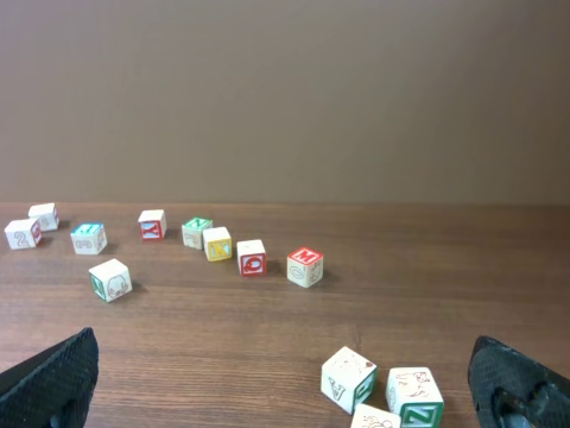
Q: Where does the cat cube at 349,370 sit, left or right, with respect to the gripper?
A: right
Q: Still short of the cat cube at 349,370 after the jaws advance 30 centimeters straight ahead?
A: no
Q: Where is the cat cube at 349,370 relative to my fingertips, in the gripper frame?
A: 4.9 centimeters to the right; 15.7 centimeters down; 14.3 centimeters forward
